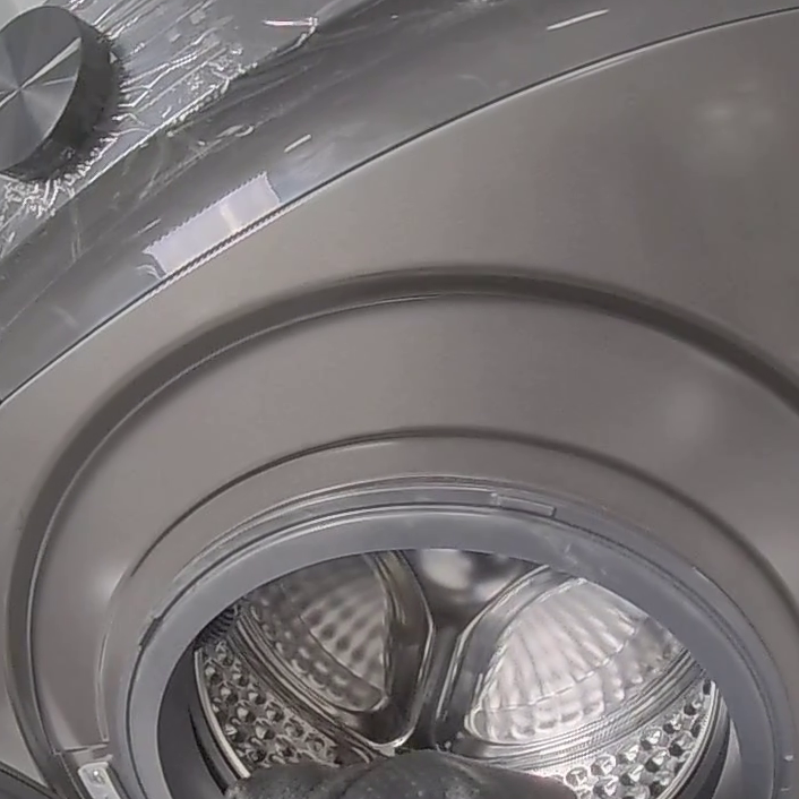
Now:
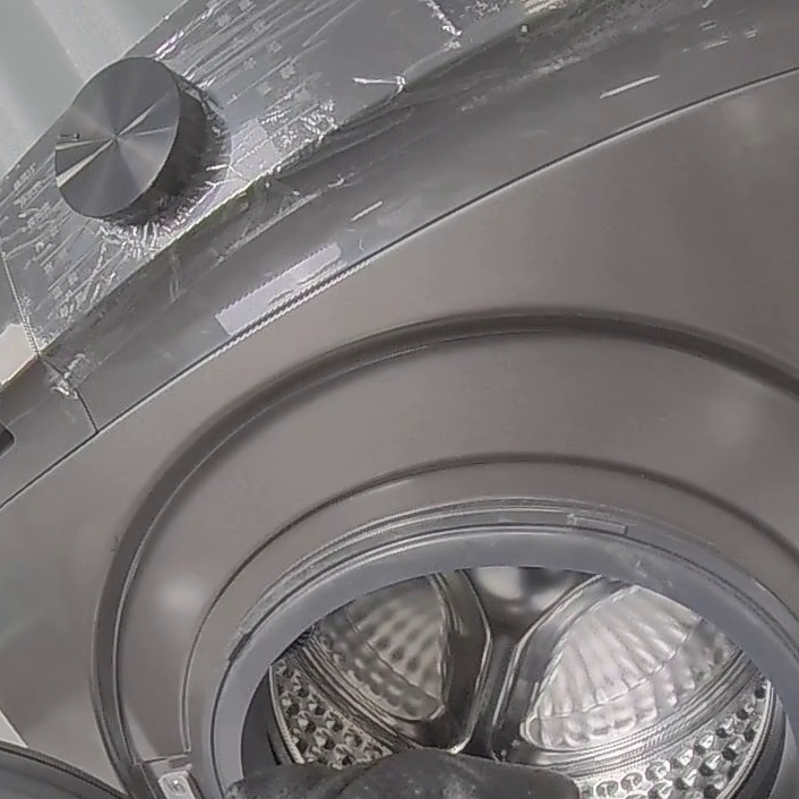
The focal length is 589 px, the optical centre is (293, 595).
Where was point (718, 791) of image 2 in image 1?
[663, 787]
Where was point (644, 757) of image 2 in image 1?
[590, 752]
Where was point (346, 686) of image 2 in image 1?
[289, 676]
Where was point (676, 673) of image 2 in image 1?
[624, 668]
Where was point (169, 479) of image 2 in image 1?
[75, 452]
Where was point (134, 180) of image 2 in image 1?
[36, 132]
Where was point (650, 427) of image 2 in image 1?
[585, 399]
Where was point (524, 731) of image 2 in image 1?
[469, 724]
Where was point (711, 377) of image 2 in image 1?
[653, 346]
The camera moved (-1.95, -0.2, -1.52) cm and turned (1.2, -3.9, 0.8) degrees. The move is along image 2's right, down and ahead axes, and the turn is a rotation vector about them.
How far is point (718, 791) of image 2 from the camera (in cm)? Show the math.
In image 1: (663, 787)
Lens distortion: too large to triangulate
Depth ≈ 32.5 cm
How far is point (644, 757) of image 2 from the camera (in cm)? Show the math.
In image 1: (590, 752)
Lens distortion: too large to triangulate
Depth ≈ 44.2 cm
